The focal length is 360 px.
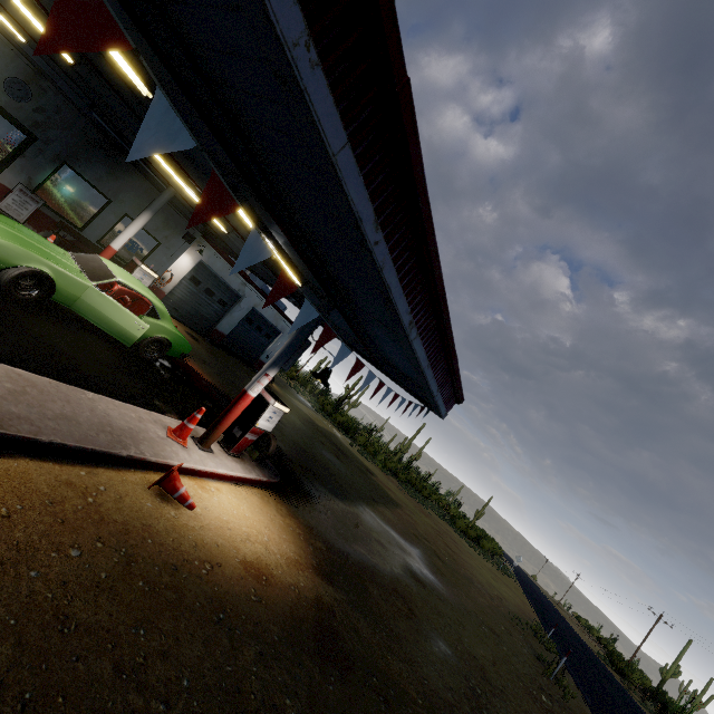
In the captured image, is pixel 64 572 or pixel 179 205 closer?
pixel 64 572

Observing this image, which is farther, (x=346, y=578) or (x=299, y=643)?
(x=346, y=578)

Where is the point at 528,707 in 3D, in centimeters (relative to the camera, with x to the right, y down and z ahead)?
(390, 799, 813)

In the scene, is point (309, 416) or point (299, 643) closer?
point (299, 643)

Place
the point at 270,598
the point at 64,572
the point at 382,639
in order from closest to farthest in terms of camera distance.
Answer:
1. the point at 64,572
2. the point at 270,598
3. the point at 382,639

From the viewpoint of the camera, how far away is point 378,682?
487cm

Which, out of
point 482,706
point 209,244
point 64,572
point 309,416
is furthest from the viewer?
point 309,416

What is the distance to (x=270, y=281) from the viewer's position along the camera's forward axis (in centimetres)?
1331

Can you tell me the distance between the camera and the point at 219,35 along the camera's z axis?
114 inches

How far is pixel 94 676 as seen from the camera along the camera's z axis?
2.57m

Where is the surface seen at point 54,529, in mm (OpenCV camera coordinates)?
(-2845, 1619, 3354)

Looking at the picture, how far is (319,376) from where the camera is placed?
21.7 feet

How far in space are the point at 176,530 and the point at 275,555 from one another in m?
1.84

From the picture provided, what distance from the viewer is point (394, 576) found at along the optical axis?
945 cm

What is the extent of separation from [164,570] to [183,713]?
142cm

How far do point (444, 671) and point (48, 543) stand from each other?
6.93m

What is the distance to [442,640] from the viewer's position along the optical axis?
7.92 meters

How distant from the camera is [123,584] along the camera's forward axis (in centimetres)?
339

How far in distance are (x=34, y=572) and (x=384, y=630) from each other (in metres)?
5.57

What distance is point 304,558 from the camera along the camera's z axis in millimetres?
6438

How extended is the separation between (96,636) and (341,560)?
222 inches

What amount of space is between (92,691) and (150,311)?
822cm

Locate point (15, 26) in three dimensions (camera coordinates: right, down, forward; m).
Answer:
(-7.94, -7.68, 8.29)
